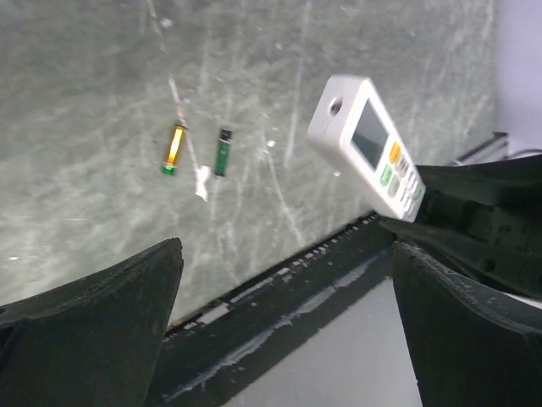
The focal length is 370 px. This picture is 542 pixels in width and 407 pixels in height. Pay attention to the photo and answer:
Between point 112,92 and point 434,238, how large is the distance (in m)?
0.253

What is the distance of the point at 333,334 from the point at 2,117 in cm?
43.3

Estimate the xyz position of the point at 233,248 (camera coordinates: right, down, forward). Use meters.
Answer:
(-0.038, 0.046, 0.378)

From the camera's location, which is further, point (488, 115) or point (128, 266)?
point (488, 115)

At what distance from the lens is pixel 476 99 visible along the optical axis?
1.987ft

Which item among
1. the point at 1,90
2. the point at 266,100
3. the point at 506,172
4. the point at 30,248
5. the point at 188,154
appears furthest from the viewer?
the point at 266,100

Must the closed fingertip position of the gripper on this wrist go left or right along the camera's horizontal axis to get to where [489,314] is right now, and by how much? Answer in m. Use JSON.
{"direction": "right", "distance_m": 0.041}

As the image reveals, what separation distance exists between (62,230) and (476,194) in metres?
0.299

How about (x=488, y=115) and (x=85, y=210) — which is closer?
(x=85, y=210)

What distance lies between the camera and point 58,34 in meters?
0.258

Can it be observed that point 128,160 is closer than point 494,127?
Yes

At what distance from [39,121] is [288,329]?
330mm

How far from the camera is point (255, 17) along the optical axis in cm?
33.7

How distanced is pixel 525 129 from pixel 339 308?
53.2 cm

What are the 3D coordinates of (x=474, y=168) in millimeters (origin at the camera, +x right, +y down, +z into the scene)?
(130, -22, 222)

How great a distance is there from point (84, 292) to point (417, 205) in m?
0.222

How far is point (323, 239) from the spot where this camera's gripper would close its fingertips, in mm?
311

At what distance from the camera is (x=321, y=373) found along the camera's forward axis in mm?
505

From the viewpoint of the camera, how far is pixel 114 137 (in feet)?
0.957

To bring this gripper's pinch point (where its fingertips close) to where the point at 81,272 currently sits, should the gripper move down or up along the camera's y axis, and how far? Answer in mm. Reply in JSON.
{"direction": "down", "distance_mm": 36}

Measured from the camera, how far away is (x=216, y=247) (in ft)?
1.199

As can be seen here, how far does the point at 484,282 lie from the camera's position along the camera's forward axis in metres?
0.202

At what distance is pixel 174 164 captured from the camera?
0.318 meters

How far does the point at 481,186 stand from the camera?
220mm

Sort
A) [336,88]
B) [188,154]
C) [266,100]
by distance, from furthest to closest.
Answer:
[266,100] → [188,154] → [336,88]

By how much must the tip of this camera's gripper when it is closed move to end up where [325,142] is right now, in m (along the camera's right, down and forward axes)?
(0.018, -0.044, 0.006)

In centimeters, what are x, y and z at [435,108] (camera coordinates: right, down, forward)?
(25.2, -14.4, 54.0)
